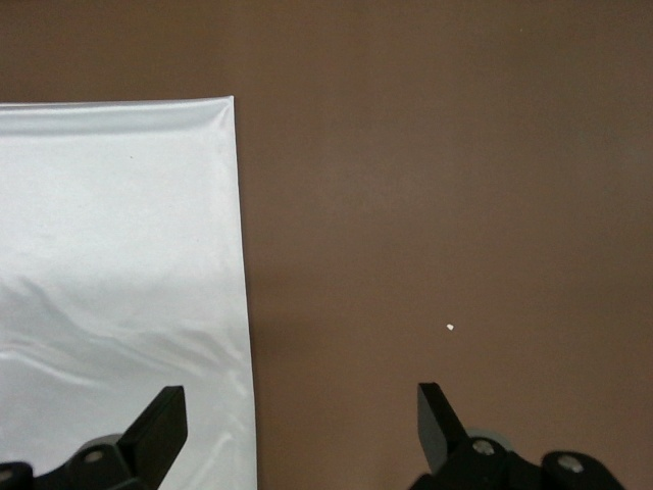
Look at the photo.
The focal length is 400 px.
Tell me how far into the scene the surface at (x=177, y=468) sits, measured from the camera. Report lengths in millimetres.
578 millimetres
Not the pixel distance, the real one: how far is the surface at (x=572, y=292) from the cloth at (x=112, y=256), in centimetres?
69.0 centimetres
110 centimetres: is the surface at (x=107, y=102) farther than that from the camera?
No
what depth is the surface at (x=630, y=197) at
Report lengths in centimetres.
60.5 centimetres
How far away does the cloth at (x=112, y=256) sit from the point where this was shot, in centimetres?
55.9 centimetres
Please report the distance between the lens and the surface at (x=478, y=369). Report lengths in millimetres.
604 millimetres
